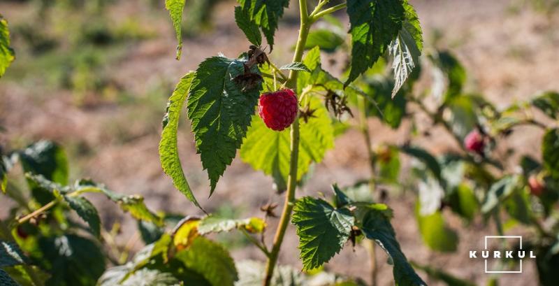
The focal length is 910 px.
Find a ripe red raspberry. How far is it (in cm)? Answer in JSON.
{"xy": [278, 108], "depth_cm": 45.9}
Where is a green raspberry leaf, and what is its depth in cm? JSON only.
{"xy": [221, 111], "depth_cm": 43.6}
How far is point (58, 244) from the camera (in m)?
0.629
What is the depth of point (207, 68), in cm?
44.1
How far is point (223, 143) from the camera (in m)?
0.434
